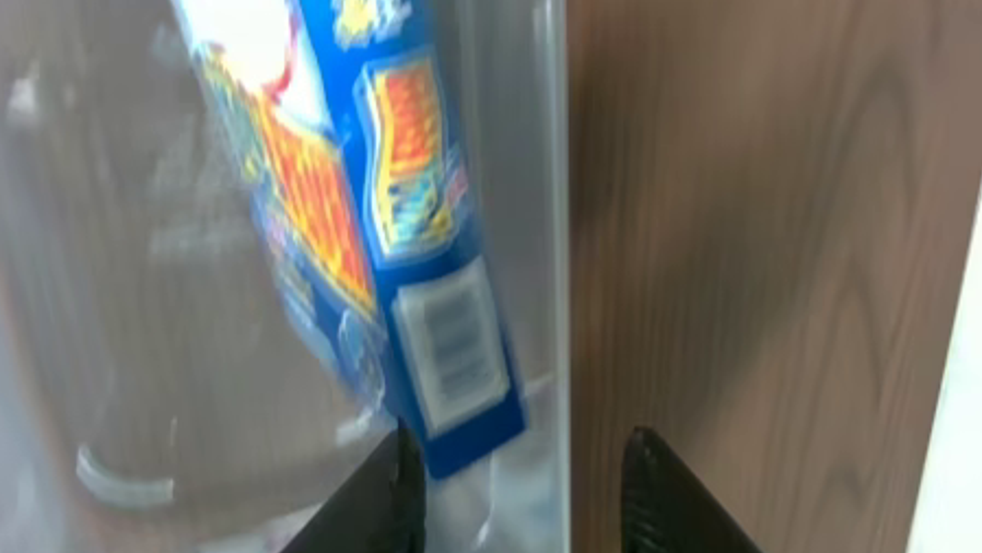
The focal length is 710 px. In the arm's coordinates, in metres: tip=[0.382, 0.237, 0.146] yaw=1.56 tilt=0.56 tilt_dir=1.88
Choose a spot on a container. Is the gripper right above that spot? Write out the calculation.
Container: at (99, 427)
Spot straight below the gripper: (273, 223)
Gap right in the image ≈ -0.056 m
Gap up in the image ≈ -0.059 m
Image right, in the arm's axes = (cos(yaw), sin(yaw)) = (cos(1.56), sin(1.56)) = (0.011, 1.000)
Image up, in the arm's axes = (-sin(yaw), cos(yaw)) = (-1.000, 0.011)
Move = gap right × image right + gap up × image up = -0.056 × (0.011, 1.000) + (-0.059) × (-1.000, 0.011) = (0.058, -0.057) m
New position = tip + move = (0.382, 0.237) + (0.058, -0.057) = (0.440, 0.180) m
Distance to move = √(0.058² + (-0.057)²) = 0.081 m
Lined up (within 0.02 m)? 0.081 ≥ 0.02, so no
